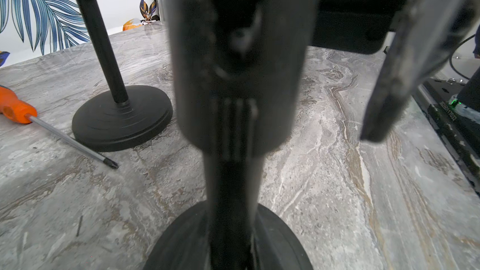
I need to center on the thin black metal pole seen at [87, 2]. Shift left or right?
left

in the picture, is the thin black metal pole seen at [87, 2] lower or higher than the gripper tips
higher

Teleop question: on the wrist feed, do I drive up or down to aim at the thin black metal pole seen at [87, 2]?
up

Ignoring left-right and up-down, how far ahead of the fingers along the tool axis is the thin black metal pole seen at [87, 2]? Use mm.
129 millimeters

